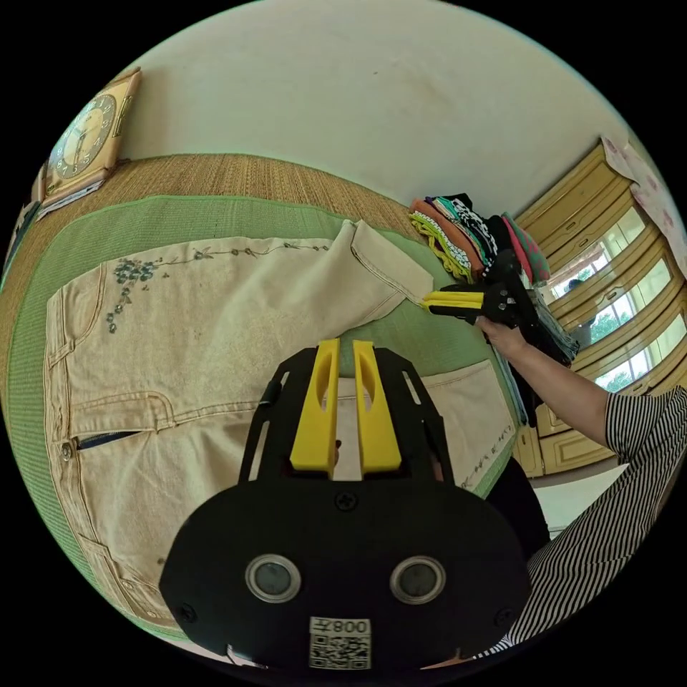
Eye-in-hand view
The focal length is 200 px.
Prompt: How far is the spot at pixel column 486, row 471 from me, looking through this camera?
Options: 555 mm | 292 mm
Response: 292 mm

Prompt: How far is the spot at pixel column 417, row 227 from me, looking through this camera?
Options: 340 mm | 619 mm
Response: 619 mm

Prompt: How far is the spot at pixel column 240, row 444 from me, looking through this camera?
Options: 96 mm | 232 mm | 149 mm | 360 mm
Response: 149 mm

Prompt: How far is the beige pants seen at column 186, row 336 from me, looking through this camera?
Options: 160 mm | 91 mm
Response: 160 mm

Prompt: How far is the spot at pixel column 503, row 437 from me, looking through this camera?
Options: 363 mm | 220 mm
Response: 363 mm

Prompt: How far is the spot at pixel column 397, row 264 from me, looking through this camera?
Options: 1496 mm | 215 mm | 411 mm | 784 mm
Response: 411 mm

